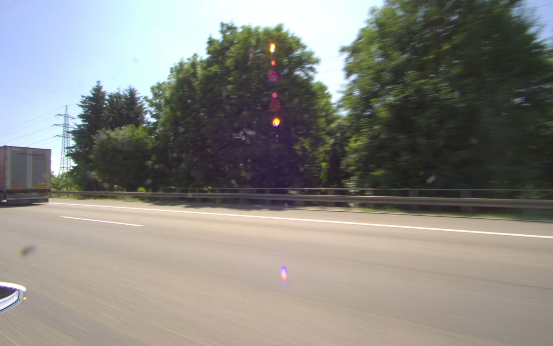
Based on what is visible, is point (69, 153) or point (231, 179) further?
point (69, 153)

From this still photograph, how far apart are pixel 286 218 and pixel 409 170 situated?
7641 millimetres

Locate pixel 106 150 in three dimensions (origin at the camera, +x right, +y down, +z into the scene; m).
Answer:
(-17.69, -2.80, 29.32)

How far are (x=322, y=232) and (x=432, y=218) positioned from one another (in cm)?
578

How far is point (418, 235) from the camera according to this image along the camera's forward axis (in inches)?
316

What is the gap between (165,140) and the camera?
34660mm

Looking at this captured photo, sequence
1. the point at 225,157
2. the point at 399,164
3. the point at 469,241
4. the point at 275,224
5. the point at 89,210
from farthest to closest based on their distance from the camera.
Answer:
1. the point at 225,157
2. the point at 89,210
3. the point at 399,164
4. the point at 275,224
5. the point at 469,241

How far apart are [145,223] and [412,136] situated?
13495 millimetres

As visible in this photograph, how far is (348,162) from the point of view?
2184cm

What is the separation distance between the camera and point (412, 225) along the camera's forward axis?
9966 mm

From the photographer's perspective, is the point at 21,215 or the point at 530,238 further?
the point at 21,215

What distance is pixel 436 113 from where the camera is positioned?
14.4 metres

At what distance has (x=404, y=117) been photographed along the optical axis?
597 inches

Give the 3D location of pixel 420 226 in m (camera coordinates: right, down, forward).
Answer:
(4.90, 1.57, 9.61)

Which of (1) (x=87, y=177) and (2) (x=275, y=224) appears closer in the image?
(2) (x=275, y=224)

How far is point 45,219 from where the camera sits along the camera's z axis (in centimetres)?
1219

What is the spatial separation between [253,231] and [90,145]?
3640cm

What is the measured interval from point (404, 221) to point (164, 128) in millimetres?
25556

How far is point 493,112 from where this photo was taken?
14680mm

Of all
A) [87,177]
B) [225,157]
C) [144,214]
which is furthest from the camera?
[87,177]

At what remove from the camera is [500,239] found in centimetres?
748

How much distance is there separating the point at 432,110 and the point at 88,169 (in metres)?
36.5

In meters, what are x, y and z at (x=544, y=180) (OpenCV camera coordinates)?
(21.61, 0.19, 22.85)
